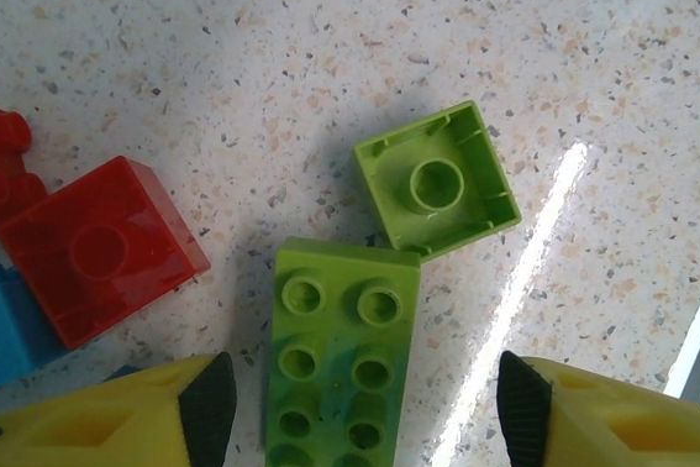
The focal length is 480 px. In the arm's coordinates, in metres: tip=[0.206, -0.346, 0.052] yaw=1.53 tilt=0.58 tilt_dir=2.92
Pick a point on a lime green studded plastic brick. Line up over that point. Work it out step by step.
Lime green studded plastic brick: at (432, 173)
Going straight down, the gripper lands at: (361, 366)
Offset right in the image ≈ 0.019 m
Offset up in the image ≈ 0.045 m
Image right, in the arm's axes = (cos(yaw), sin(yaw)) = (cos(1.53), sin(1.53)) = (0.041, 0.999)
Image up, in the arm's axes = (-sin(yaw), cos(yaw)) = (-0.999, 0.041)
Move = offset right × image right + offset up × image up = 0.019 × (0.041, 0.999) + 0.045 × (-0.999, 0.041) = (-0.044, 0.021) m
New position = tip + move = (0.206, -0.346) + (-0.044, 0.021) = (0.162, -0.325) m
Length of the move = √((-0.044)² + 0.021²) = 0.049 m
Lined up before the move (within 0.02 m)? 0.049 ≥ 0.02, so no
